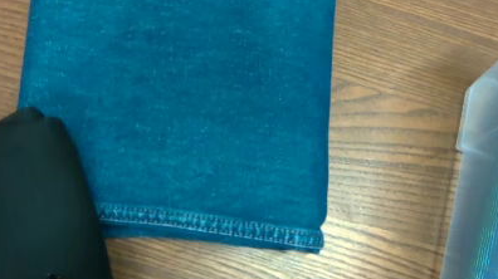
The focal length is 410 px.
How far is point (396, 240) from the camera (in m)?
0.33
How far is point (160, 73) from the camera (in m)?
0.29
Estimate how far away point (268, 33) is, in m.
0.30
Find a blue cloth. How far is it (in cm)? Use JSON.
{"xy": [181, 38], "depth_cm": 29.3}
